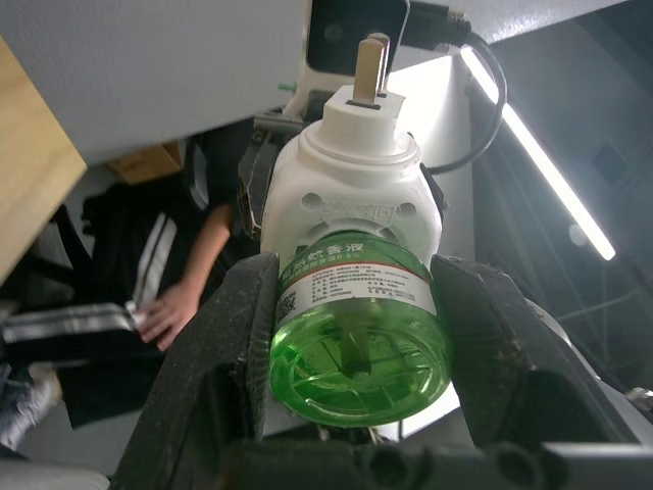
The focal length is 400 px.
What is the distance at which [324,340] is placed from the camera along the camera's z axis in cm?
8.3

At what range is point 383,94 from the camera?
117 millimetres

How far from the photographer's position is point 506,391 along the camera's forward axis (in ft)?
0.21

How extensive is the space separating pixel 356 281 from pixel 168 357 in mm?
38

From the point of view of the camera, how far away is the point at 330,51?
19.3cm

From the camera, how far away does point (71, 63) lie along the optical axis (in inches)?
23.99

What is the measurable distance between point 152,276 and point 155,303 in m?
0.07

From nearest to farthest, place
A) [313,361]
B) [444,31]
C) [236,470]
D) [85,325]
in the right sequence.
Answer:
[236,470] < [313,361] < [444,31] < [85,325]

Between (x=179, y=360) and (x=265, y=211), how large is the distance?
0.06 meters

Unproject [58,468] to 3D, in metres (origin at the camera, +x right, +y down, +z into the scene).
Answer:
(-0.220, 0.186, 0.326)

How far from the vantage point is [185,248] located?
36.36 inches

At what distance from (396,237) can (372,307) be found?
4.0 cm

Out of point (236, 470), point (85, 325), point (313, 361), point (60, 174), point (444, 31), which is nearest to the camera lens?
point (236, 470)

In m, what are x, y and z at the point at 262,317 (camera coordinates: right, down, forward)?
(-0.012, 0.015, 0.079)

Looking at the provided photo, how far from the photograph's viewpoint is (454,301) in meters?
0.09

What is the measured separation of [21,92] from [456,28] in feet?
1.42

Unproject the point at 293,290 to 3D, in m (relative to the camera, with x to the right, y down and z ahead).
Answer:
(-0.007, 0.011, 0.088)

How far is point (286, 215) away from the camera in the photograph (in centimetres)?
10.9

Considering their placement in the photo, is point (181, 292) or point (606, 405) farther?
point (181, 292)

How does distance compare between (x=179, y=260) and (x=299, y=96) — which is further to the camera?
(x=179, y=260)

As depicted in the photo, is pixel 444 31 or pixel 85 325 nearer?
pixel 444 31

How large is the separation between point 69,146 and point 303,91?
38.2 centimetres

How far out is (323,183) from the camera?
10.5cm
